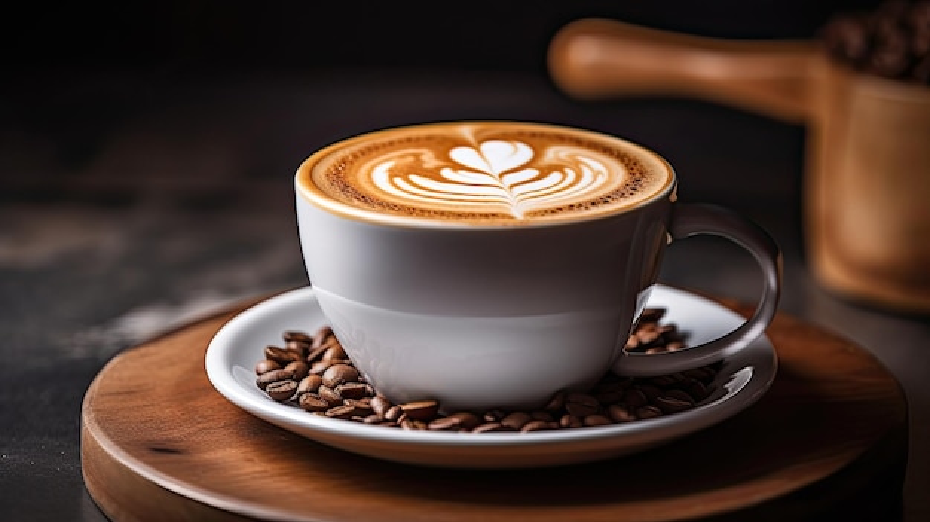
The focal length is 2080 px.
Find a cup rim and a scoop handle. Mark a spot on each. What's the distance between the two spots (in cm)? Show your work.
Cup rim: at (437, 223), depth ~ 50.9 cm
Scoop handle: at (685, 66), depth ~ 81.5 cm
Offset in the image plane ~ 11.5 cm
Depth offset = 81.5 - 50.9 = 30.6 cm
Distance = sqrt(offset in the image plane**2 + depth offset**2) = sqrt(11.5**2 + 30.6**2) = 32.7 cm
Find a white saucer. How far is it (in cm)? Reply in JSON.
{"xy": [486, 446], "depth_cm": 49.3}
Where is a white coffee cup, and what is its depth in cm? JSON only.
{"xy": [499, 256], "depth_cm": 50.9}
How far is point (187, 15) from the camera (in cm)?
94.9
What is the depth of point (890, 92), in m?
0.711
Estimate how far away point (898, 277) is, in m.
0.732
